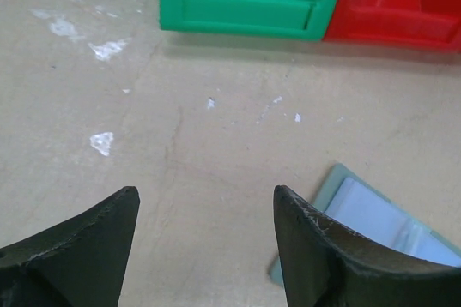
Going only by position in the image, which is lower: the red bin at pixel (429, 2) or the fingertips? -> In the image, the fingertips appear lower than the red bin at pixel (429, 2).
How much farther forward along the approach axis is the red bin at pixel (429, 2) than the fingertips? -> Looks like 201 mm.
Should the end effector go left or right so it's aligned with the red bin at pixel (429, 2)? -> Right, no doubt.
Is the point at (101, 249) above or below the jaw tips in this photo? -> In the photo, the point at (101, 249) is below the jaw tips.
